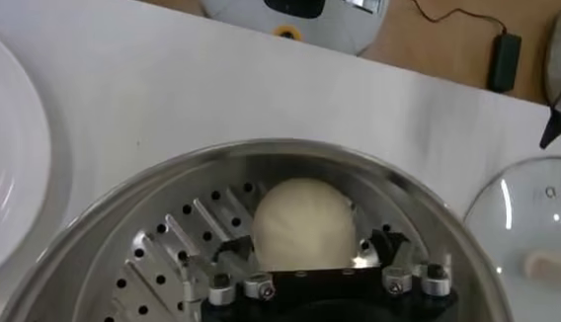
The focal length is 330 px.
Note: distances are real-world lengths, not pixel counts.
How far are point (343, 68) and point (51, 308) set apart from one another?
1.180 ft

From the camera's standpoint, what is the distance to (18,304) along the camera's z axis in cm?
17.9

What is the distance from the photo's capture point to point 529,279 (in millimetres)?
412

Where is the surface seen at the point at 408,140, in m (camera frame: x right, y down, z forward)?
(0.164, -0.026, 0.412)

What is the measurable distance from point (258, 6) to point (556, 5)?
1.230 meters

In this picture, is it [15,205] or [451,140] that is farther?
[451,140]

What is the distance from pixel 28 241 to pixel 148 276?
22.7 centimetres

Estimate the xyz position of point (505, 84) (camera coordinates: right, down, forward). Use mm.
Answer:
(832, -283, 1164)

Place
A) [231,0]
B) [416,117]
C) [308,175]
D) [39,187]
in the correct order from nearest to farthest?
[308,175], [39,187], [416,117], [231,0]

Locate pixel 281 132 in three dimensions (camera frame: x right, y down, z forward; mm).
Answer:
(2, -34, 398)

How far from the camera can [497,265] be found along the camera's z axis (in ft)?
1.349

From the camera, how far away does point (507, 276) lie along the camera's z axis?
41.1cm

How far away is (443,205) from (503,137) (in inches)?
12.77

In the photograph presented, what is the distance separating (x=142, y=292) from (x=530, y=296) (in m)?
0.471

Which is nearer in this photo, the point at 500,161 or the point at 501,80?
the point at 500,161

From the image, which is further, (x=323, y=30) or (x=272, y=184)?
(x=323, y=30)

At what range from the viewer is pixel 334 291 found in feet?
0.491

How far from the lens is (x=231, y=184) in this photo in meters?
0.243

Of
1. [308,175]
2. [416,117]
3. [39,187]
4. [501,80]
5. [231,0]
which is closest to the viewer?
[308,175]

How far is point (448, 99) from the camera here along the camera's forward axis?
41.6 centimetres

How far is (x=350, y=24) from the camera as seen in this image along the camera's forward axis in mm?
941

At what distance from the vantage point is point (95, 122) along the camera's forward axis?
38.0 cm

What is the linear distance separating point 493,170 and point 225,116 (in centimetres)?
35.7
